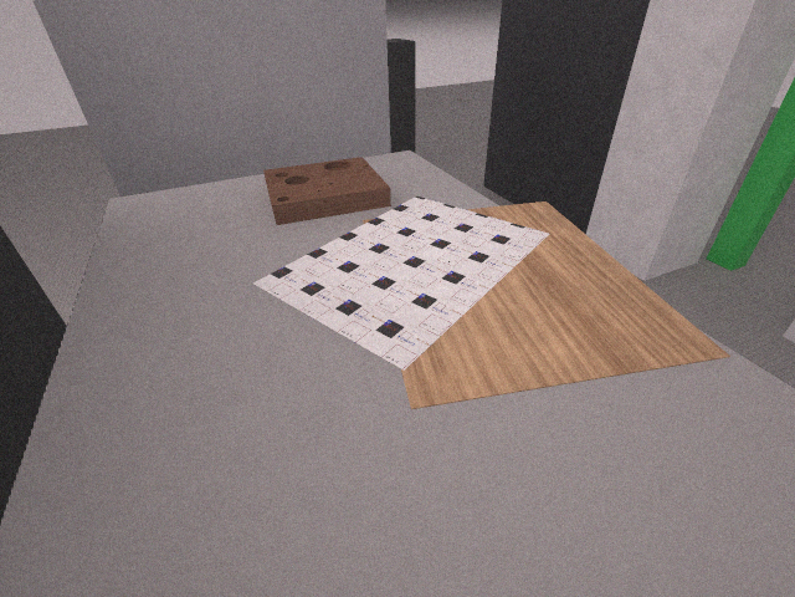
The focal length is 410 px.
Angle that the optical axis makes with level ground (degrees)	36
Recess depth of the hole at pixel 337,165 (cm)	1.1
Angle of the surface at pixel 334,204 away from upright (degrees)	0
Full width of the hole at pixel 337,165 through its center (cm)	4.4
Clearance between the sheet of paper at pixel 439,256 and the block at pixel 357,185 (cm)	1.0
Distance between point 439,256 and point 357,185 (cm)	19.3
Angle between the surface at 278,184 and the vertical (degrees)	88
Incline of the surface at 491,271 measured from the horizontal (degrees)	0
